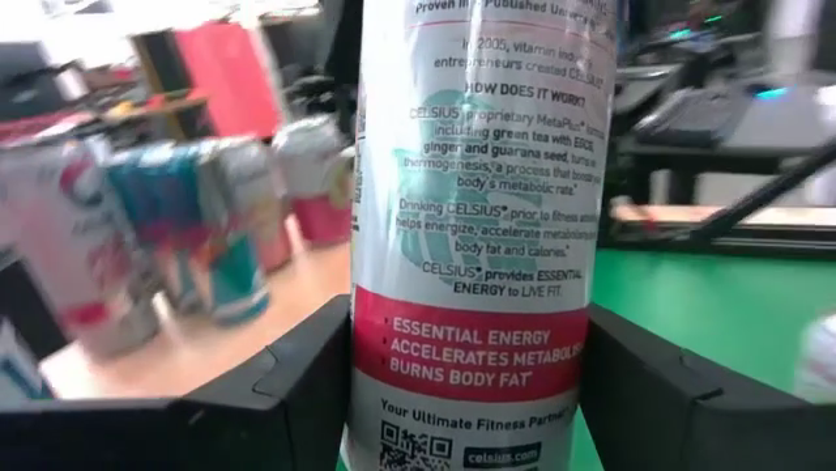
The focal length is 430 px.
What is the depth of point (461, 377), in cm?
7.5
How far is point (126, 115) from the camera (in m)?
3.245
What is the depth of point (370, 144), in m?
0.082
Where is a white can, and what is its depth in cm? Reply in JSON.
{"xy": [489, 71], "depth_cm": 7.2}
